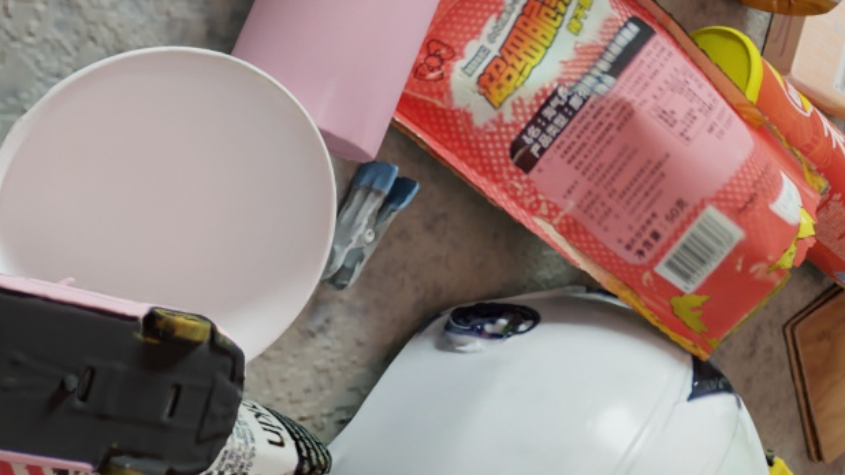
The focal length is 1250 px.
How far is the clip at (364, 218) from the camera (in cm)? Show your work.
Edges: (398, 169), (322, 275)
Actual span ≈ 5.5 cm
Span in the image = √((398 − 322)² + (275 − 169)²) = 130 px
Distance from the camera = focal length × actual span ÷ span in the image = 1250 × 5.5 ÷ 130 = 52.9 cm
